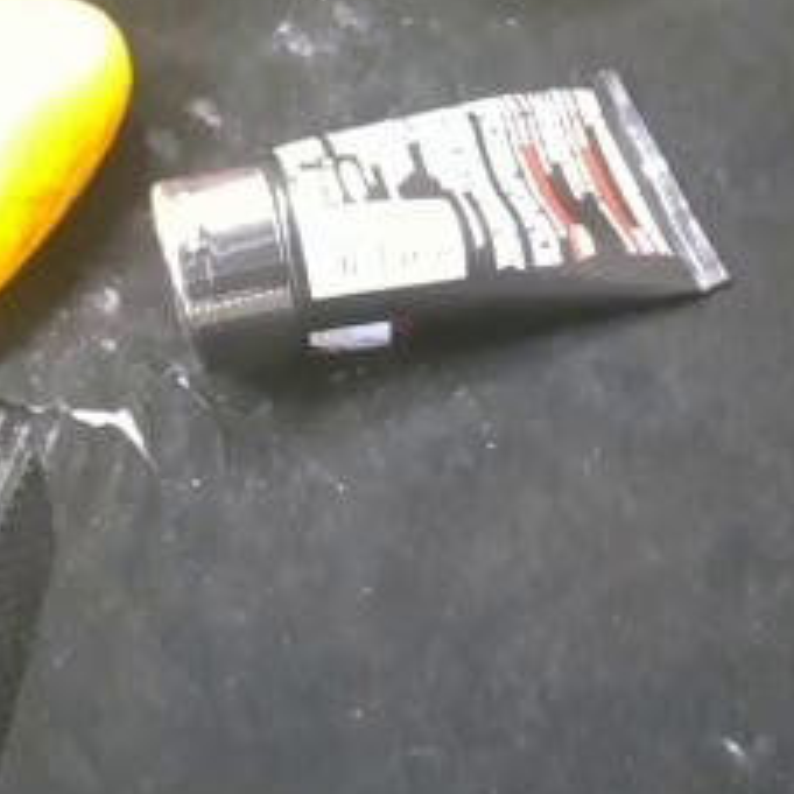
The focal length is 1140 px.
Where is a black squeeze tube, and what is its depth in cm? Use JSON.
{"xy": [491, 208], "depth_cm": 26.9}
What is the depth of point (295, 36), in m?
0.341
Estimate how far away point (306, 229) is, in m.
0.258
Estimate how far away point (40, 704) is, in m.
0.274
